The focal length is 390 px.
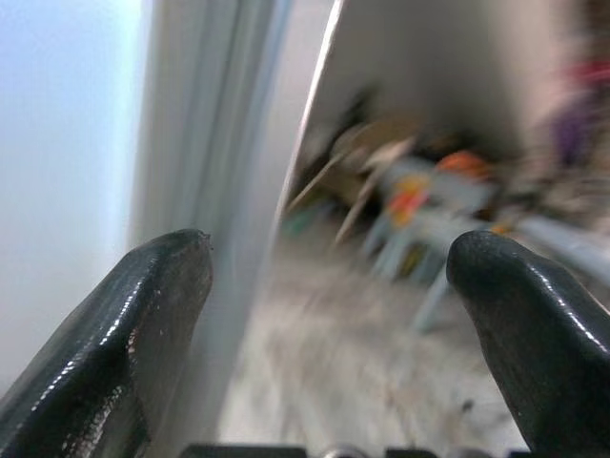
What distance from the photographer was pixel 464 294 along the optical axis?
0.095m

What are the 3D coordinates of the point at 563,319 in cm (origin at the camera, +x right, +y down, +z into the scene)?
(4.3, 1.5, 6.5)

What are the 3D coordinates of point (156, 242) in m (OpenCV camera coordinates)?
(-0.032, 0.003, 0.083)

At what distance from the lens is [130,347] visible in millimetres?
61

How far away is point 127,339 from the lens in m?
0.061

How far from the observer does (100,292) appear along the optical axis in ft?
0.219

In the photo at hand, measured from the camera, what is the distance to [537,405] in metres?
0.070

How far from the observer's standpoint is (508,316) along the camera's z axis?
0.078 m

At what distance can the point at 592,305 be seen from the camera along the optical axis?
0.212 ft

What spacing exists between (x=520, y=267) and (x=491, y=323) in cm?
1.5

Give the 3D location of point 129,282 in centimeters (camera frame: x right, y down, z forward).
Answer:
(-3.1, 0.9, 6.7)

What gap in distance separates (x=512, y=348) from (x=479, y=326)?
0.013m

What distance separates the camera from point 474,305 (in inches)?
3.59

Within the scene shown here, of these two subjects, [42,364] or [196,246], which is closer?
[42,364]

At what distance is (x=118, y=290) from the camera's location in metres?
0.066

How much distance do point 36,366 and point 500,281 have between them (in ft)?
0.276
